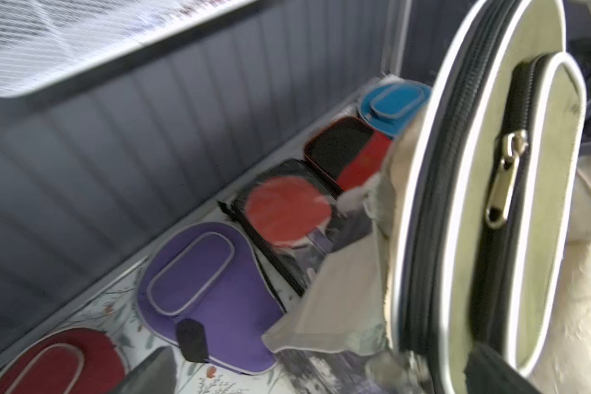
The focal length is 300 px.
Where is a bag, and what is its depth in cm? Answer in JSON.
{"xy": [209, 305], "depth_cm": 47.5}
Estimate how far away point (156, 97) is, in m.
0.450
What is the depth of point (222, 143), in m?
0.586
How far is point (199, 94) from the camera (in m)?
0.496
